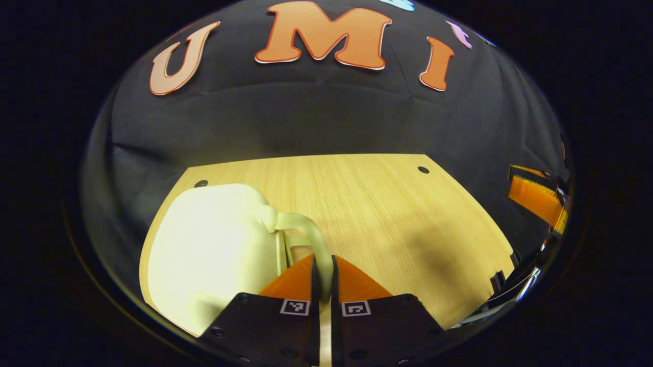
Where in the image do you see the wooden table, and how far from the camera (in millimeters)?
(387, 214), 425 millimeters

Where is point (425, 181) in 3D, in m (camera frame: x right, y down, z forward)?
(0.376, -0.019, 0.533)

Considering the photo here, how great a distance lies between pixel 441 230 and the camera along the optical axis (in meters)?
0.367

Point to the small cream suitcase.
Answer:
[214, 245]

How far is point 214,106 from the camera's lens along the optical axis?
37.2cm

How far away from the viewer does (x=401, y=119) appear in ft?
1.733

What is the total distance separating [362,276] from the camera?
10.0 cm

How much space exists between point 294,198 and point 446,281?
1.608 ft

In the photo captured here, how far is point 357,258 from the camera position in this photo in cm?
31.9

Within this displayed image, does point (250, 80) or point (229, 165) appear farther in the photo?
point (229, 165)

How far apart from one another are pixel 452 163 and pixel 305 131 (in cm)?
89.9

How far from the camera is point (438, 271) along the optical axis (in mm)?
266

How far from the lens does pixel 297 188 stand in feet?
1.649

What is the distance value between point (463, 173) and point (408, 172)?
2.483 feet

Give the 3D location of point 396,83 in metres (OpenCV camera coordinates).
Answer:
(0.238, -0.395, 0.410)

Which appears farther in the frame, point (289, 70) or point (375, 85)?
point (375, 85)

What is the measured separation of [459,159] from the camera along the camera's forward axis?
2.521 feet

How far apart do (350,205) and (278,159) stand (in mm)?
355

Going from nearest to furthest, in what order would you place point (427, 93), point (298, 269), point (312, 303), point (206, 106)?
point (312, 303), point (298, 269), point (206, 106), point (427, 93)
